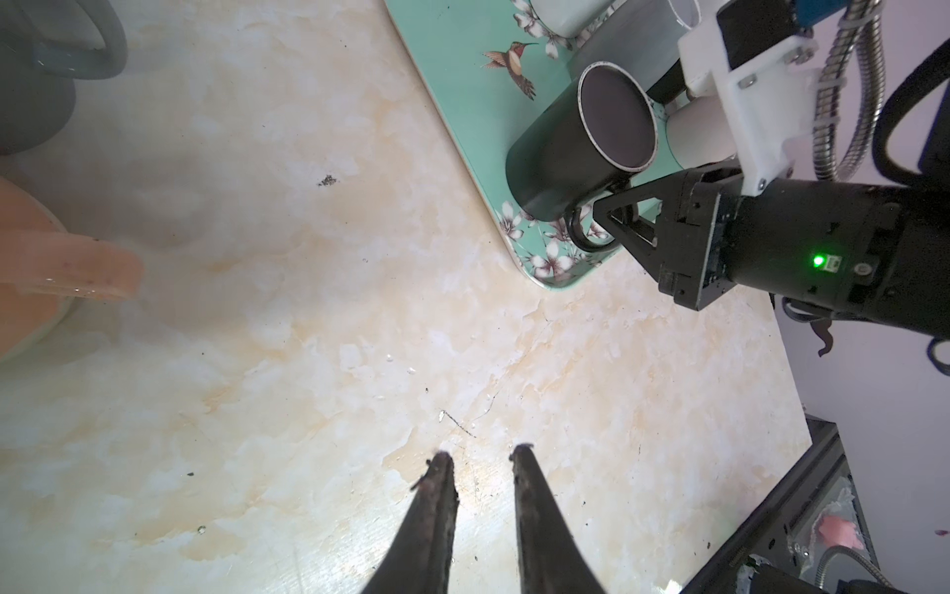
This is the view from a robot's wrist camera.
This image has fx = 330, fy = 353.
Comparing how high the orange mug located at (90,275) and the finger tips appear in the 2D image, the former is higher.
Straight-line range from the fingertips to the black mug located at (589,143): 8.1 inches.
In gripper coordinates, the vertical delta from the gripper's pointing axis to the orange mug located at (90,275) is 1.4 inches up.
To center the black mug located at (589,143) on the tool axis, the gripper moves 3.0 inches right and 2.6 inches up.
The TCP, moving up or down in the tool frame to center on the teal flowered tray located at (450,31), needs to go 5.7 inches up.
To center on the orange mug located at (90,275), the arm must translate left.
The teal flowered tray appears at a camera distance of 12.0 inches.
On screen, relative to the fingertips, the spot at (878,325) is higher.
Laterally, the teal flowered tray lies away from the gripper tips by 0.9 inches left.
